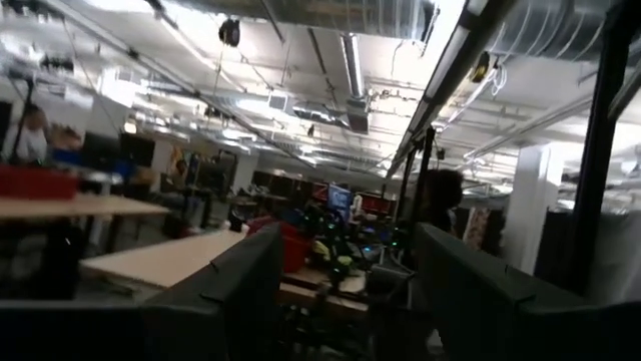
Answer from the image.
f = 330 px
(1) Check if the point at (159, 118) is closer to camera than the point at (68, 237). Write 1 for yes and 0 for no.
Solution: 0
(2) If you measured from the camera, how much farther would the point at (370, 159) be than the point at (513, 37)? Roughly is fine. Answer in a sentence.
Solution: It's 3.6 m deeper.
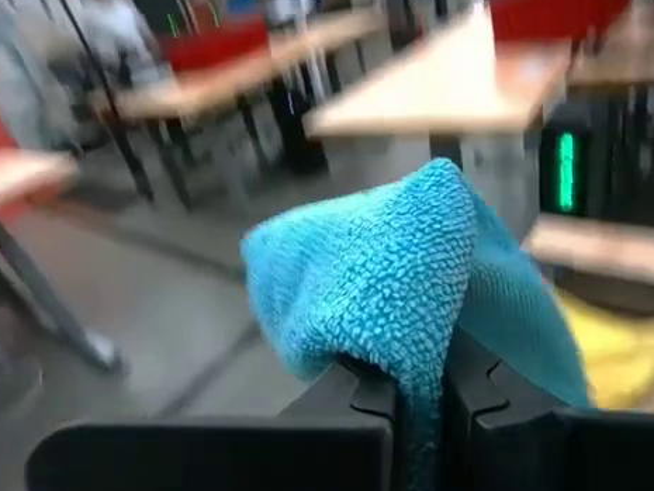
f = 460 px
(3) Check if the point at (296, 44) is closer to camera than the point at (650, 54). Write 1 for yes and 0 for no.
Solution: 0
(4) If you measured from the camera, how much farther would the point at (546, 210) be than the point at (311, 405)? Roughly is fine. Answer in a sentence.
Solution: It's 2.1 m deeper.
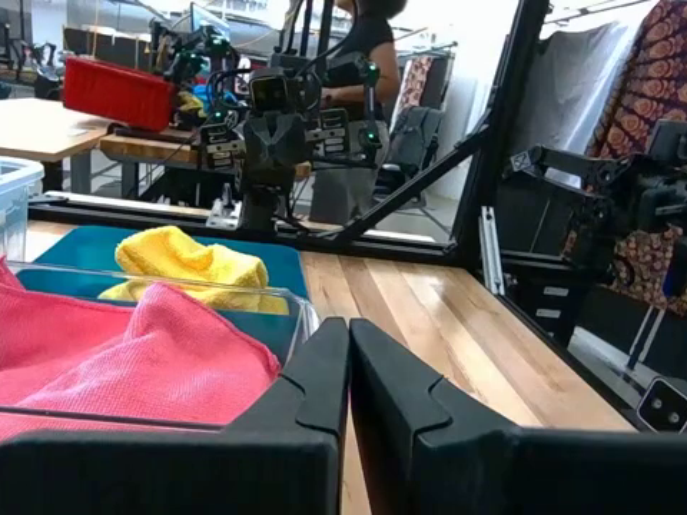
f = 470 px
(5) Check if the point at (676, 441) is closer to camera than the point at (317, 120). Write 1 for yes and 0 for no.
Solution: 1
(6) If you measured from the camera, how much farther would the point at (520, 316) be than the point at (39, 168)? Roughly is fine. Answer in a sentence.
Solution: It's 0.3 m deeper.
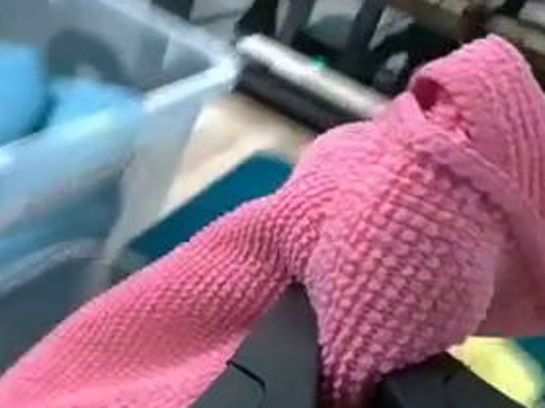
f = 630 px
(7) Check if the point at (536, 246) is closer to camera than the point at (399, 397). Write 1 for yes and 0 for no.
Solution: 0
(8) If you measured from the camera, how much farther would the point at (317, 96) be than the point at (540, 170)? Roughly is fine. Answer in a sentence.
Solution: It's 0.6 m deeper.
